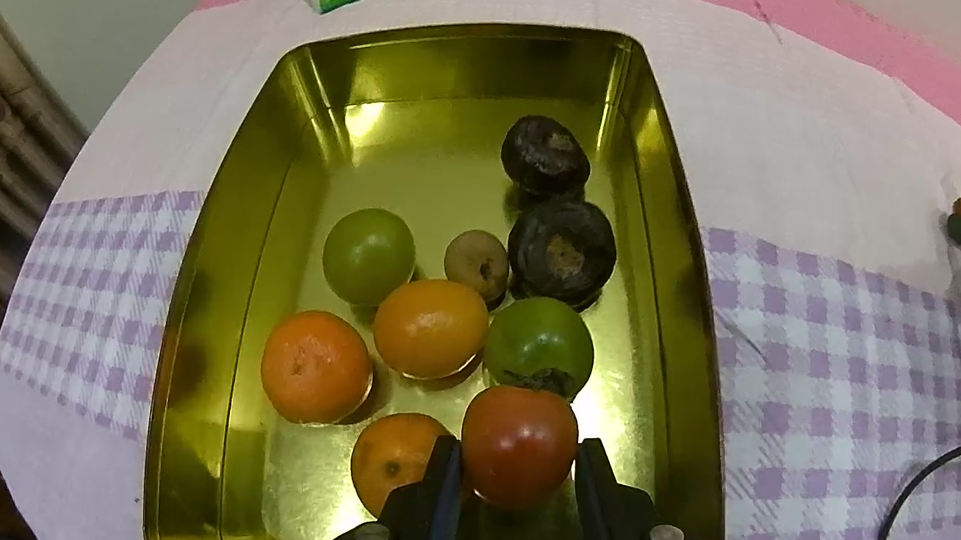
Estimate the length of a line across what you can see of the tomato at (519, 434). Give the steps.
Real span ≈ 3.2 cm
Opposite edges: (510, 508), (526, 389)
Span in the image = √((526 − 510)² + (508 − 389)²) = 120 px
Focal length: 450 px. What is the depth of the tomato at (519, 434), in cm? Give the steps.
Depth = focal length × real span ÷ span in the image = 450 × 3.2 ÷ 120 = 12.0 cm
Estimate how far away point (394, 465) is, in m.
0.126
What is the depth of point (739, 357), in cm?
16.8
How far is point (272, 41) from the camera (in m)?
0.251
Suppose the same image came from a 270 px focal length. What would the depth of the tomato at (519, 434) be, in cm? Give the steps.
Depth = focal length × real span ÷ span in the image = 270 × 3.2 ÷ 120 = 7.2 cm
